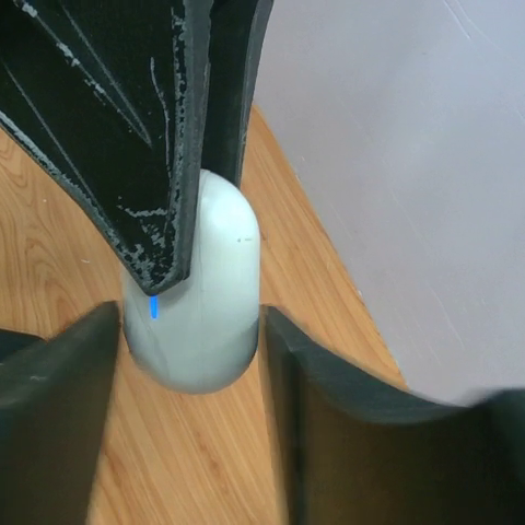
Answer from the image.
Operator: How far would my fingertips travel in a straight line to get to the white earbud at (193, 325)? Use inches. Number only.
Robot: 0.9
